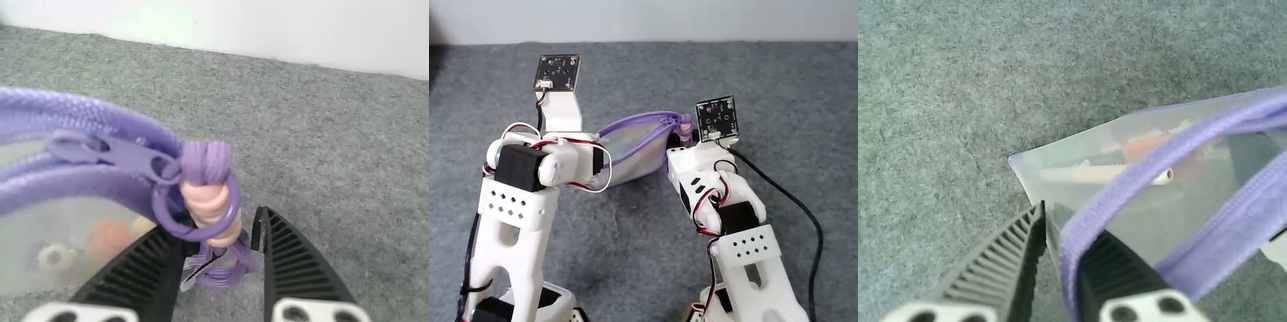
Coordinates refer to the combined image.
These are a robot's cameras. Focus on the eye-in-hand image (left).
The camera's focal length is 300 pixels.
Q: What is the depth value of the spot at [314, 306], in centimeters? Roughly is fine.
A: around 7 cm
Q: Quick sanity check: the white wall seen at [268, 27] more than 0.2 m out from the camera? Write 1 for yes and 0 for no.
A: 1
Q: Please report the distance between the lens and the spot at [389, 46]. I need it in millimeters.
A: around 370 mm
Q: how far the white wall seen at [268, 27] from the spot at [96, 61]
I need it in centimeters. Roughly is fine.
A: around 24 cm
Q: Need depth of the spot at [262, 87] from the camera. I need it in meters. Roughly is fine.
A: around 0.39 m
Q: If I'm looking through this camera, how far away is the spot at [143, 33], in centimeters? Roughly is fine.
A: around 44 cm
